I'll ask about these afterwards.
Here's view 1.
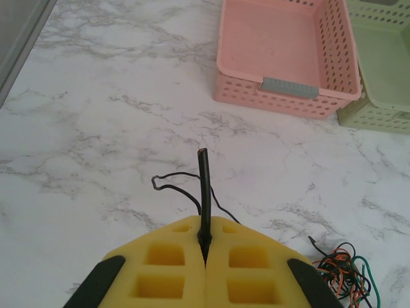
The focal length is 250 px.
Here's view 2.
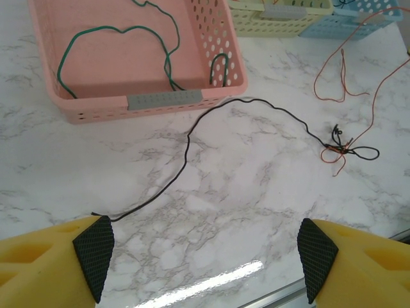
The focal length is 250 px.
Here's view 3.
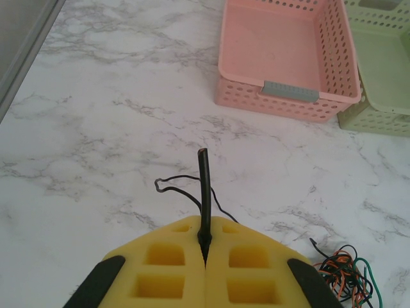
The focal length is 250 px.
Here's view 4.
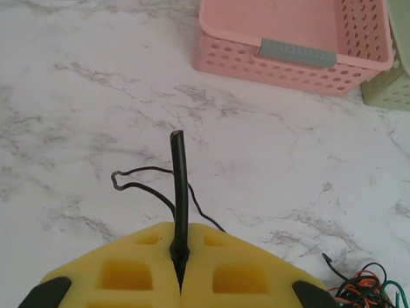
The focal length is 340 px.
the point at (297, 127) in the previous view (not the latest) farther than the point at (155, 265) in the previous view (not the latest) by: 35.5cm
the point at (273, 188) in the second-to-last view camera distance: 36.6cm
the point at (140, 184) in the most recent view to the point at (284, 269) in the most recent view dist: 28.4cm
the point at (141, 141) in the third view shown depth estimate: 36.9cm
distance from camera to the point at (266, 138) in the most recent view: 39.5cm
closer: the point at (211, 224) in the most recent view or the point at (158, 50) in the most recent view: the point at (211, 224) in the most recent view
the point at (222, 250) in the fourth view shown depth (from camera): 7.7cm
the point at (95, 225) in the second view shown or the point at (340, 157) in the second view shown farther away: the point at (340, 157) in the second view shown
